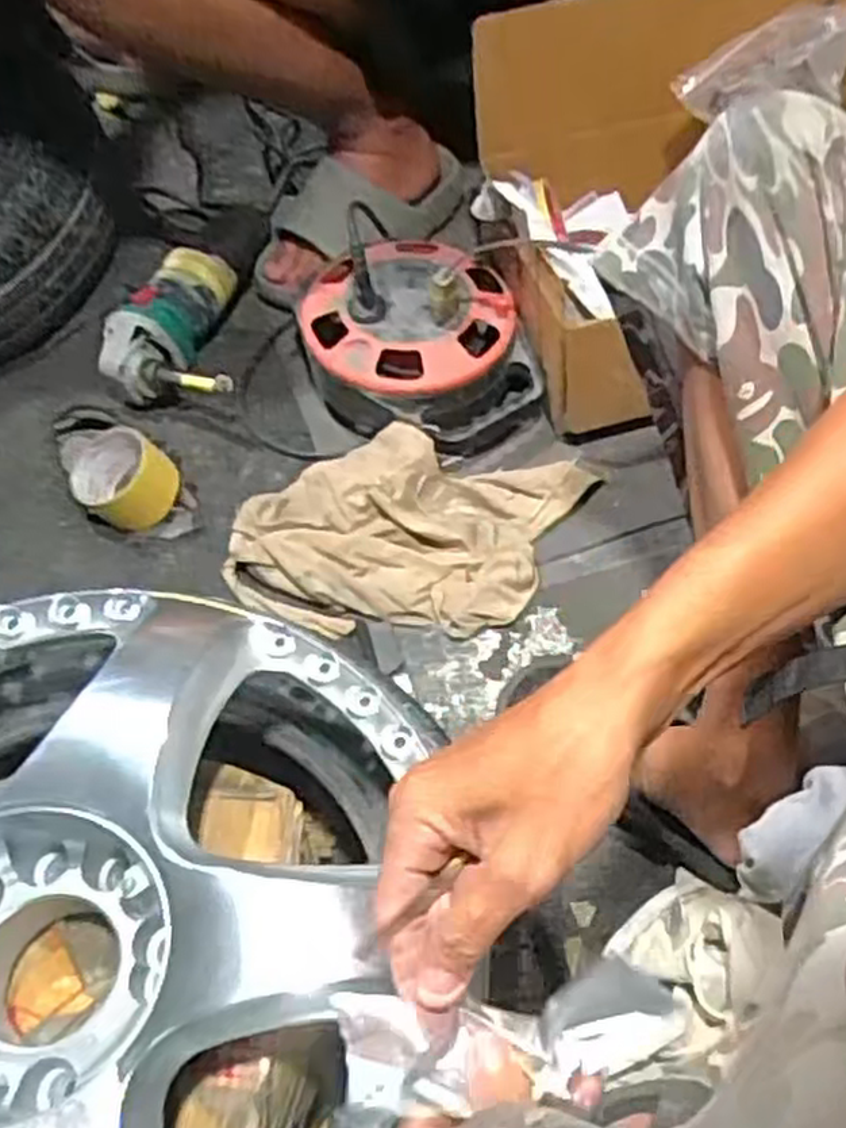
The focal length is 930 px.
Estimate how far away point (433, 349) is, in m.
0.85
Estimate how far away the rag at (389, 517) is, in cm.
85.0
